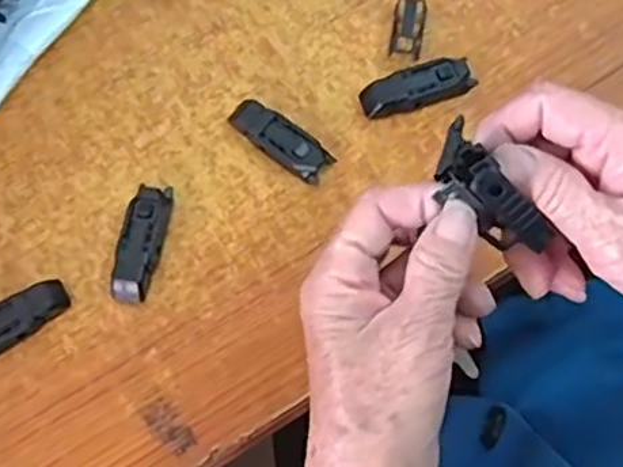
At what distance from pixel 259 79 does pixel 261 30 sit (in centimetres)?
3.4

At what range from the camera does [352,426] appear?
0.885 ft

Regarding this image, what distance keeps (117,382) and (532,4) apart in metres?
0.329

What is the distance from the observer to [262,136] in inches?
17.42

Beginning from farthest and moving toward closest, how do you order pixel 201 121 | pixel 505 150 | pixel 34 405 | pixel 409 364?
pixel 201 121 → pixel 34 405 → pixel 505 150 → pixel 409 364

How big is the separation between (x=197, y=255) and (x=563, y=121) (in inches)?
8.73

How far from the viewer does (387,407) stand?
26.8 centimetres

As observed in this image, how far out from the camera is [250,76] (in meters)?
0.470

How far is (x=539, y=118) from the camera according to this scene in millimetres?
297

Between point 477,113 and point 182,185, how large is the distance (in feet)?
0.580

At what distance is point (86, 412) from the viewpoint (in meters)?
0.412

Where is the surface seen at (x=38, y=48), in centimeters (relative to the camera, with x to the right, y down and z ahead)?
(-16.6, -11.3, 47.4)

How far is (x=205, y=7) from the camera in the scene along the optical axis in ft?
1.603

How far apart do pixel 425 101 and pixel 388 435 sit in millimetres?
235

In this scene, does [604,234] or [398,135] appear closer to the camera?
[604,234]

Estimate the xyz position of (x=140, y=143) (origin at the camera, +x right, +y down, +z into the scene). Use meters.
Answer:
(-0.101, -0.054, 0.462)

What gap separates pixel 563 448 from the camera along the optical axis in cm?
33.9

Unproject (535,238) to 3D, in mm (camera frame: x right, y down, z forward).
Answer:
(88, 2, 301)

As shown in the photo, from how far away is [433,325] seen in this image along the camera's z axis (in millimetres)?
276

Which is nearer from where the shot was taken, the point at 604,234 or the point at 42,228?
the point at 604,234

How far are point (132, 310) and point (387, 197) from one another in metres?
0.189

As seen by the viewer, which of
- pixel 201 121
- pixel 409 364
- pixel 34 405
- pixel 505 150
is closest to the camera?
pixel 409 364

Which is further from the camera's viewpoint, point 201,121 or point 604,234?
point 201,121
